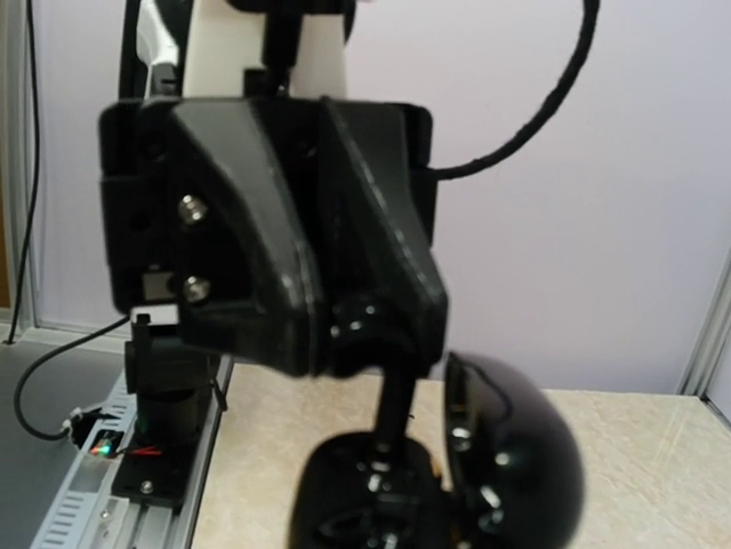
**camera to pixel <89, 185> longer than camera to pixel <251, 229>? Write 1 for yes and 0 for no.**
1

**please estimate depth for pixel <88, 97>
Give it in inches. Round it.**
Around 26 in.

**Estimate the distance from the camera to pixel <255, 255>. Give it in inches. Round it.**
4 in.

**For this image, determine the depth of pixel <121, 335>. Give it in inches. Round it.**
Maybe 30 in.

